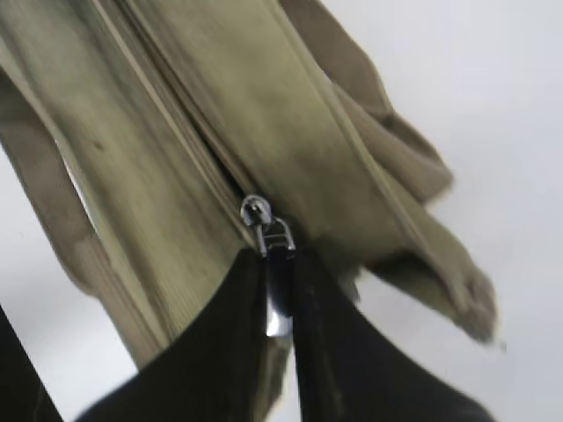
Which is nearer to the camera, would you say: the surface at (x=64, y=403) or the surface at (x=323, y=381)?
The surface at (x=323, y=381)

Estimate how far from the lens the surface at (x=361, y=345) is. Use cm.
7.4 cm

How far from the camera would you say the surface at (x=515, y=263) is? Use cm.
32.0 cm

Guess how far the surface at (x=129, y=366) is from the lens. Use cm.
31.1 cm

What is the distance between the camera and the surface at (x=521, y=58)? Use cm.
33.2 cm

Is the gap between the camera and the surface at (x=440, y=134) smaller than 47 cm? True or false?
True

